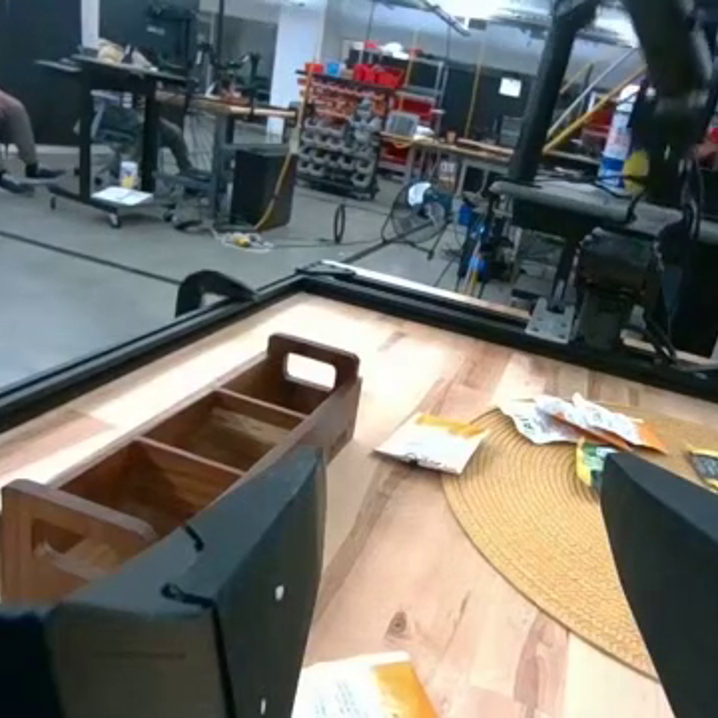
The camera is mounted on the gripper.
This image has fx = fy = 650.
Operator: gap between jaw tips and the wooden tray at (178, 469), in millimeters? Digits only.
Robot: 296
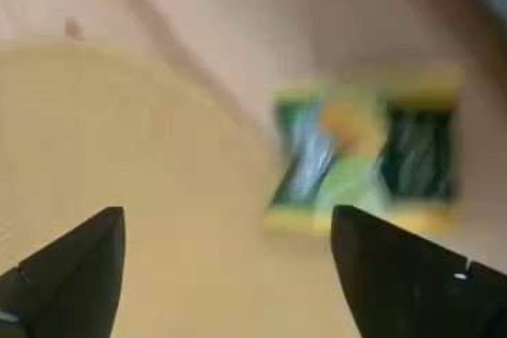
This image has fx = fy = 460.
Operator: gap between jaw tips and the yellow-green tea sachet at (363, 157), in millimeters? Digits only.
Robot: 117
